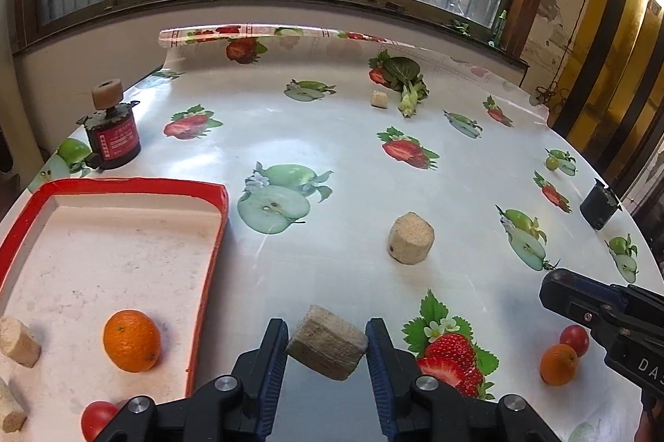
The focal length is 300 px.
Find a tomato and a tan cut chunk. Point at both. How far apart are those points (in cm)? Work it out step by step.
Tomato: pixel (98, 419), depth ≈ 10.0 cm
Tan cut chunk: pixel (328, 349), depth ≈ 10.5 cm
Difference across the image ≈ 12.7 cm
Depth difference = 10.5 - 10.0 = 0.5 cm
Distance = sqrt(difference across the image^2 + depth difference^2) = sqrt(12.7^2 + 0.5^2) = 12.7 cm
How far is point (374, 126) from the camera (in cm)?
36.9
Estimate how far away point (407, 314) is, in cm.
20.2
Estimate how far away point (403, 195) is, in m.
0.283
